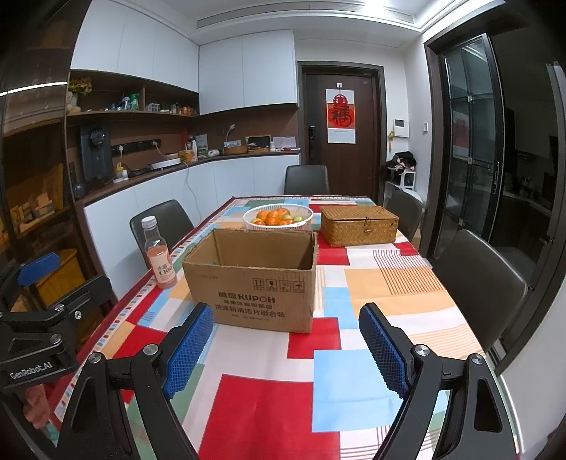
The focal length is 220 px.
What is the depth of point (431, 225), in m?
1.782
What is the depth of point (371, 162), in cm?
237.0
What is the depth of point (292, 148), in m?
2.139
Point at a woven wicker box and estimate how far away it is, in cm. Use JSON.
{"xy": [345, 225], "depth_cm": 67.3}
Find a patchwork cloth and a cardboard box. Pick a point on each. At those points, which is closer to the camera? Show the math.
Patchwork cloth: pixel (262, 395), depth ≈ 27.5 cm
Cardboard box: pixel (256, 278), depth ≈ 33.6 cm
Depths: 27.5 < 33.6
Closer to the camera: patchwork cloth
